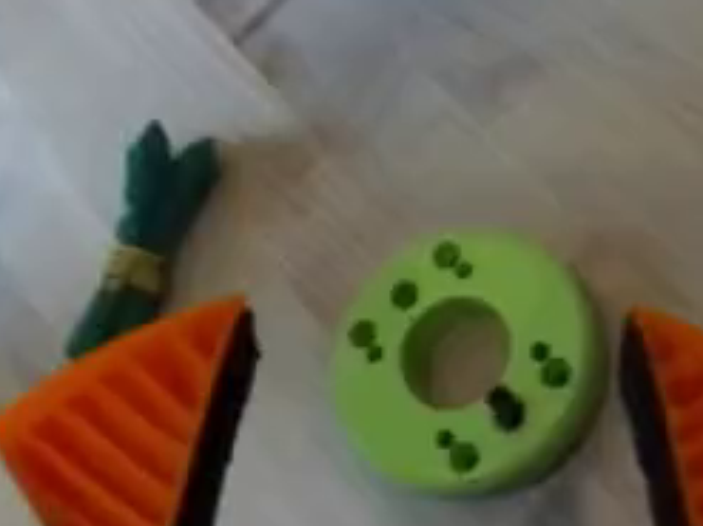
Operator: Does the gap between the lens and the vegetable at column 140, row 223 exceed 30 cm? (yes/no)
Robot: yes
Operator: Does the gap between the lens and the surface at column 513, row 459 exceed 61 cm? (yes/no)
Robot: no
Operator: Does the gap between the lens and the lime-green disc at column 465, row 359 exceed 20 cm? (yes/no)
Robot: yes
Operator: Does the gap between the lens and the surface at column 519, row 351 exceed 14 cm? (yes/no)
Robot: yes
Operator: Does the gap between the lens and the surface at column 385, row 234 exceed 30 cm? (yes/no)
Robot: yes
